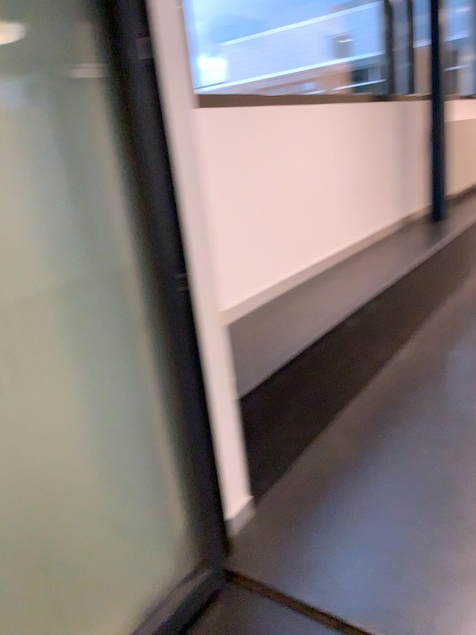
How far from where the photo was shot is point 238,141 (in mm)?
2887

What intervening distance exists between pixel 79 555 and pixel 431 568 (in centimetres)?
110

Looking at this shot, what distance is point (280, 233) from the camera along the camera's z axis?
3.36 metres

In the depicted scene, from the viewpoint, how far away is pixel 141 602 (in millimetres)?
1618

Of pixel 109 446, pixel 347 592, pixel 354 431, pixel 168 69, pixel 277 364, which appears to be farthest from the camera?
pixel 354 431

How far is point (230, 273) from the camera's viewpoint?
9.60 feet

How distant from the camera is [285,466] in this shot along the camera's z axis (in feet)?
7.58

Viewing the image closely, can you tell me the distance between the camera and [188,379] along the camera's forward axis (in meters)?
1.77

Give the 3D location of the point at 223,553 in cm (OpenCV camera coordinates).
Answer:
(-5, 86, 187)

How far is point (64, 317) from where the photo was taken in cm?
135

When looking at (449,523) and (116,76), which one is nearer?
(116,76)

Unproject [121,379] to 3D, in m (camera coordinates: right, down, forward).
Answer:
(-0.34, 0.20, 1.54)

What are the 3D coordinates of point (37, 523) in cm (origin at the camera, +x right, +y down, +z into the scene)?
(-50, 54, 133)

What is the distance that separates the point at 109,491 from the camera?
1.52 m

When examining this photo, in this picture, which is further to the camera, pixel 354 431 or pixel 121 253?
pixel 354 431

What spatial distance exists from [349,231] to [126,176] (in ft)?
10.2

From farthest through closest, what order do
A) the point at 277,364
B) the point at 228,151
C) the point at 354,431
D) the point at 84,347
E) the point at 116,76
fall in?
1. the point at 228,151
2. the point at 354,431
3. the point at 277,364
4. the point at 84,347
5. the point at 116,76

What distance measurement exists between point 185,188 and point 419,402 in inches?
62.3

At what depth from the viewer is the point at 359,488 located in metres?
2.11

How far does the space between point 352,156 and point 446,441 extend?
2509 millimetres

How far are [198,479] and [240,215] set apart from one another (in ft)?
5.38

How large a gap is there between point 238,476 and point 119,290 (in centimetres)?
98

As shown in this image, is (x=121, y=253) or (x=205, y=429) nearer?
(x=121, y=253)
